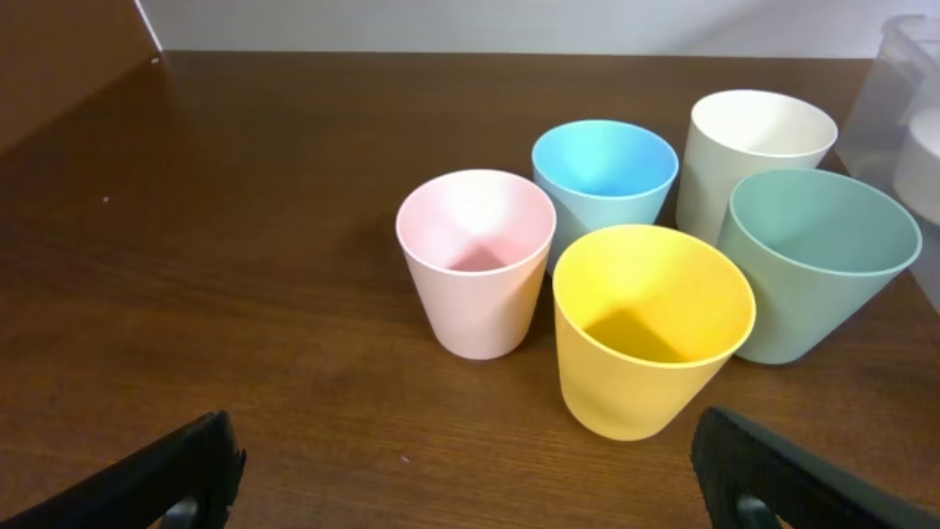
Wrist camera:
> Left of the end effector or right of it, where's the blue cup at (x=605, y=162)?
Right, no doubt.
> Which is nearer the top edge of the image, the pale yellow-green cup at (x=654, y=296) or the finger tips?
The pale yellow-green cup at (x=654, y=296) is closer to the top edge than the finger tips.
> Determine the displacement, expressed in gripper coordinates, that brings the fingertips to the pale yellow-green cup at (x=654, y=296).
You'd move 8.9 cm right, 4.3 cm down and 13.1 cm forward.
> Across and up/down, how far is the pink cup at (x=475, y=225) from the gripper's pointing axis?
The sideways and vertical offset from the gripper's axis to the pink cup at (x=475, y=225) is 0.2 cm right and 2.6 cm down.
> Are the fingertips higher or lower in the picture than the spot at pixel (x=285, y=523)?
The fingertips are higher in the picture.
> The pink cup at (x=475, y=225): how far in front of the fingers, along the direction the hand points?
18.1 cm along the approach axis.
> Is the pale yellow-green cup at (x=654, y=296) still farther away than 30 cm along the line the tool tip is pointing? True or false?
false
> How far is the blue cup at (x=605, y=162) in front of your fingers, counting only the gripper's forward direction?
The blue cup at (x=605, y=162): 22.1 cm.
